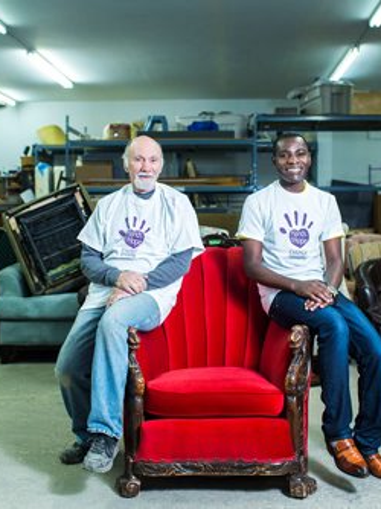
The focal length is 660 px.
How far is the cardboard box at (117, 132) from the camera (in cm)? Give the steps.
Endpoints: (103, 131), (131, 131)
Actual span ~ 36.4 cm
Apparent span = 131 - 103 = 28 px
Distance from the camera = focal length * actual span / apparent span = 660 * 36.4 / 28 = 858.0 cm
